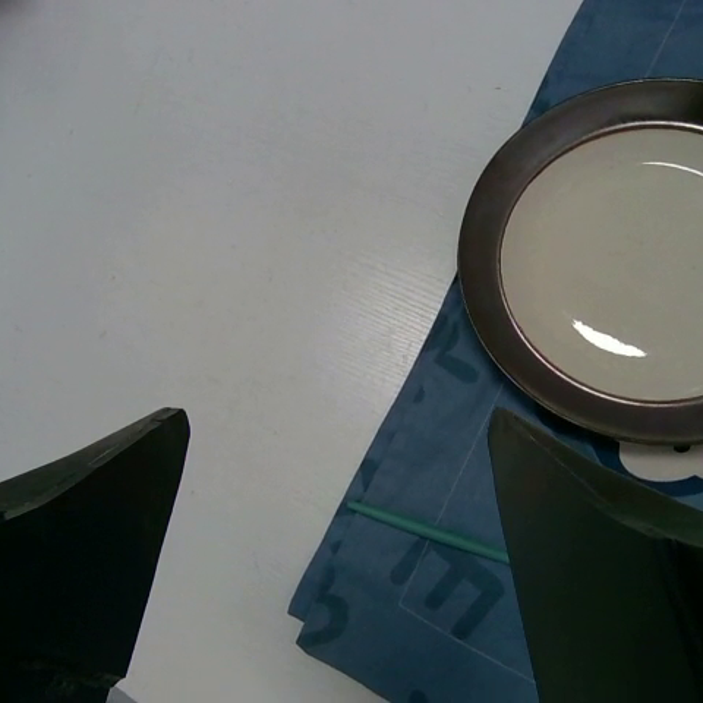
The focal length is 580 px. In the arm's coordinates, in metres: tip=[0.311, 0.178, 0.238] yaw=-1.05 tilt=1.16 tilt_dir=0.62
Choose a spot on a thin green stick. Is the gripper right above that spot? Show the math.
Thin green stick: pixel (428, 530)
Going straight down, the gripper lands at: (434, 477)
Error right in the image ≈ -0.005 m
Error up in the image ≈ -0.032 m
Image right, in the arm's axes = (cos(yaw), sin(yaw)) = (cos(-1.05), sin(-1.05)) = (0.498, -0.867)
Image up, in the arm's axes = (-sin(yaw), cos(yaw)) = (0.867, 0.498)
Move = error right × image right + error up × image up = -0.005 × (0.498, -0.867) + (-0.032) × (0.867, 0.498) = (-0.030, -0.012) m
Goal = tip + move = (0.311, 0.178) + (-0.030, -0.012) = (0.281, 0.166) m
Length of the move = √((-0.030)² + (-0.012)²) = 0.032 m
Lined up (within 0.02 m)? 0.032 ≥ 0.02, so no
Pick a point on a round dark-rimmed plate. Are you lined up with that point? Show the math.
Round dark-rimmed plate: pixel (655, 257)
Going straight down, the gripper lands at: (434, 477)
Error right in the image ≈ 0.140 m
Error up in the image ≈ 0.129 m
Image right, in the arm's axes = (cos(yaw), sin(yaw)) = (cos(-1.05), sin(-1.05)) = (0.498, -0.867)
Image up, in the arm's axes = (-sin(yaw), cos(yaw)) = (0.867, 0.498)
Move = error right × image right + error up × image up = 0.140 × (0.498, -0.867) + 0.129 × (0.867, 0.498) = (0.182, -0.057) m
Goal = tip + move = (0.311, 0.178) + (0.182, -0.057) = (0.493, 0.121) m
Length of the move = √(0.182² + (-0.057)²) = 0.191 m
Lined up (within 0.02 m)? 0.191 ≥ 0.02, so no
